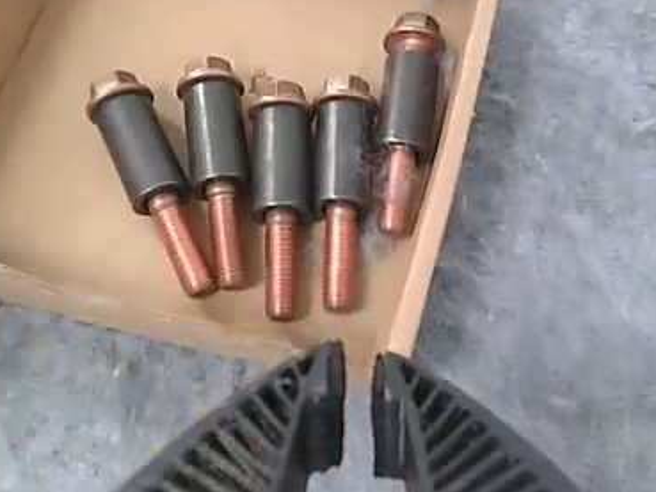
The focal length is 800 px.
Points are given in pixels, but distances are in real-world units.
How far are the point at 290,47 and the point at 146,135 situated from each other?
73 millimetres

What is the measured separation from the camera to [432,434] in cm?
11.0

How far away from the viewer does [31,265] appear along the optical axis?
11.08 inches

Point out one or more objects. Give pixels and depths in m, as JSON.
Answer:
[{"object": "box floor", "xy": [70, 45], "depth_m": 0.318}]

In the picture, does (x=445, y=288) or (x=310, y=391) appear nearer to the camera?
(x=310, y=391)

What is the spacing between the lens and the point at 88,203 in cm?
29.1

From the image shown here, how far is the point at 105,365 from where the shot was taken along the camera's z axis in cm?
26.1

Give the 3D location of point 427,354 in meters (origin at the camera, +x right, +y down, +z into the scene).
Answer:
(0.034, 0.037, 0.273)

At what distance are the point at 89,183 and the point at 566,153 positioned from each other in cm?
17.3

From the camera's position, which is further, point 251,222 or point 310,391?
point 251,222

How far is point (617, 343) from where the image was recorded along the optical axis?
0.272m

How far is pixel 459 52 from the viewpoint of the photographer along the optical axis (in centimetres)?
29.5

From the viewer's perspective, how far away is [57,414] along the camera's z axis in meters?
0.254

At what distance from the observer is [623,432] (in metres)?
0.263

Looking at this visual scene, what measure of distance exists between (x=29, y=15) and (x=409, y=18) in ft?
0.467

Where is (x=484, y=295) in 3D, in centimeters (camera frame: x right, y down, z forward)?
(5.5, 1.8, 27.8)

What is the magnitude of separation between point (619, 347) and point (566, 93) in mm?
102

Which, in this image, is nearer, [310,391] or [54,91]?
[310,391]
